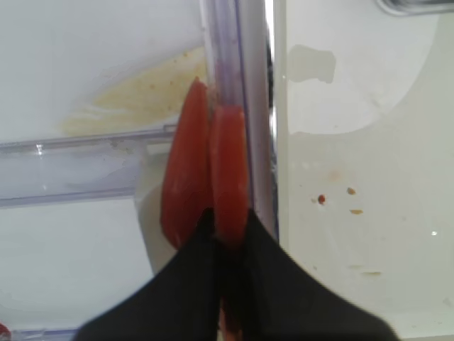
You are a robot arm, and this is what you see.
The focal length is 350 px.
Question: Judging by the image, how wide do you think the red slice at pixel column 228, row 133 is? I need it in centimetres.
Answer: Approximately 1.0 cm.

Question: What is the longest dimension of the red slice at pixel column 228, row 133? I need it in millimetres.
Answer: Approximately 41 mm.

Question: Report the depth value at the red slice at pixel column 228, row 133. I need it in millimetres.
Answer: Approximately 97 mm.

